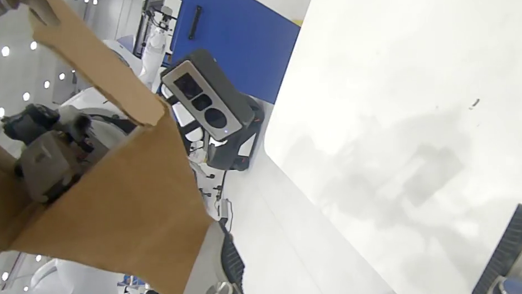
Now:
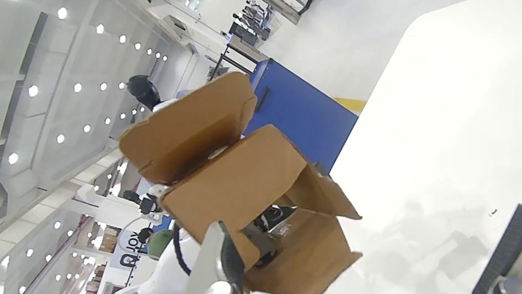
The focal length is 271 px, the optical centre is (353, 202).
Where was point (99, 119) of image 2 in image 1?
[37, 84]
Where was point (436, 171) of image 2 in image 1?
[397, 67]
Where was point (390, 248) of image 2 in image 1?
[348, 175]
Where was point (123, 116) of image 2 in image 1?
[62, 76]
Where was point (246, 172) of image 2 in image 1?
out of view
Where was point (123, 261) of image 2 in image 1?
hidden
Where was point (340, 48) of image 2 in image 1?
out of view
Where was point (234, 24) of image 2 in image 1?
out of view
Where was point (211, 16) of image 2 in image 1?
out of view
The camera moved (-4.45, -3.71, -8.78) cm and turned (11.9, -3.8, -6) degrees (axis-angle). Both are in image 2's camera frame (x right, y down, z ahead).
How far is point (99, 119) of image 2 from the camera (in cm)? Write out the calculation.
Same point in image 1: (37, 84)
Lens distortion: too large to triangulate
Estimated depth ≈ 540.5 cm
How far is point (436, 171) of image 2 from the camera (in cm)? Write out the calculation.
Same point in image 1: (397, 67)
Lens distortion: small
With the camera's turn undone = (397, 67) rotated by (-11.9, 3.8, 6) degrees = (422, 136)
Shift in y = 136 - 171 = -35 px
Pixels from centre = 136 - 202 = -66 px
Depth = (focal length · move down - pixels from centre · move ahead) / shift = (271 · (-3.71) - (-66) · (-8.78)) / (-35) = (-1005.41 - 579.48) / (-35) = -1584.89 / (-35) = 45.3 cm
